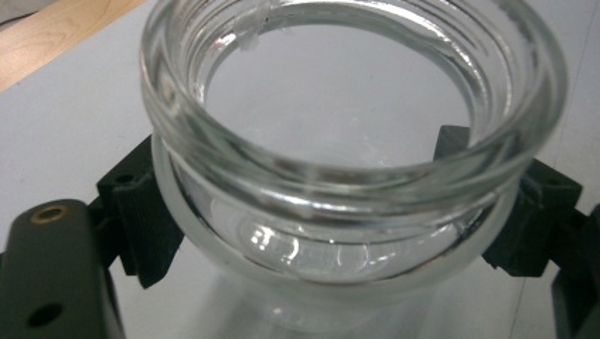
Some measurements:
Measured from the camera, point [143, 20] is 9.1 inches away.
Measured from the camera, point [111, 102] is 7.4 inches away.
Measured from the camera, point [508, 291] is 5.2 inches away.
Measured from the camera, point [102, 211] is 2.9 inches away.
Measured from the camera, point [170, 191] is 3.1 inches away.
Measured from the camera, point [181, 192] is 3.1 inches away.
